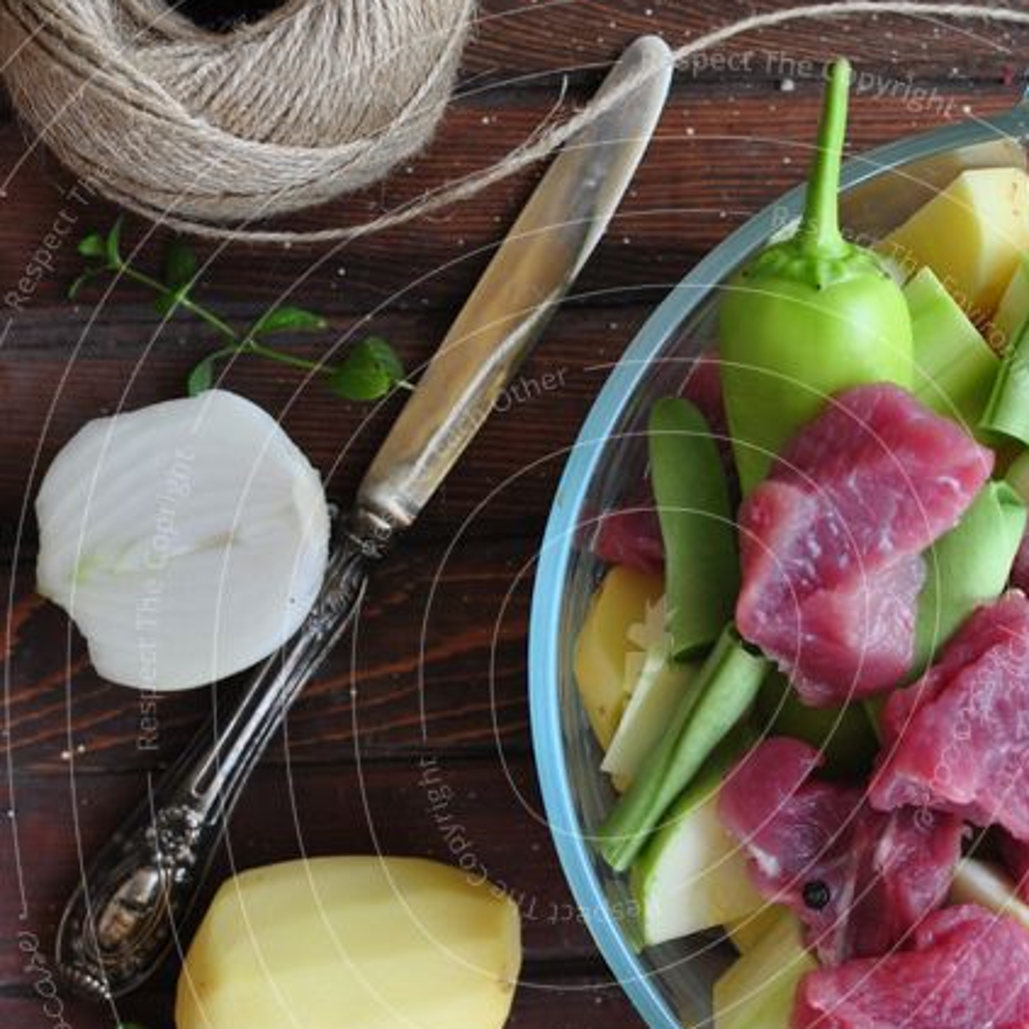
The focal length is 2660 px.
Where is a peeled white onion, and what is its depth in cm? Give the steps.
Position in the image: (183, 541)
Edge pixels: (91, 658), (276, 424)
Span in pixels = √((276 − 91)² + (658 − 424)²) = 298 px
Actual span ≈ 6.0 cm
Distance = focal length × actual span / span in pixels = 2660 × 6.0 / 298 = 53.6 cm
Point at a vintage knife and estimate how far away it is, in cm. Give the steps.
Position in the image: (385, 504)
Edge pixels: (79, 986), (670, 52)
Span in pixels = √((670 − 79)² + (986 − 52)²) = 1105 px
Actual span ≈ 22.6 cm
Distance = focal length × actual span / span in pixels = 2660 × 22.6 / 1105 = 54.4 cm
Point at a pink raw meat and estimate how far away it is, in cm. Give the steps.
Position in the image: (852, 538)
Edge pixels: (794, 684), (908, 395)
Span in pixels = √((908 − 794)² + (684 − 395)²) = 311 px
Actual span ≈ 5.5 cm
Distance = focal length × actual span / span in pixels = 2660 × 5.5 / 311 = 47.0 cm
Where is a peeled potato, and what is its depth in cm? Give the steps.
Position in the image: (344, 979)
Edge pixels: (176, 1018), (519, 940)
Span in pixels = √((519 − 176)² + (1018 − 940)²) = 352 px
Actual span ≈ 7.1 cm
Distance = focal length × actual span / span in pixels = 2660 × 7.1 / 352 = 53.7 cm
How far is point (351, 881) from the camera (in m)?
0.54
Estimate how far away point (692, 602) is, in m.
0.48
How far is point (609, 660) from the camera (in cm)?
50.5
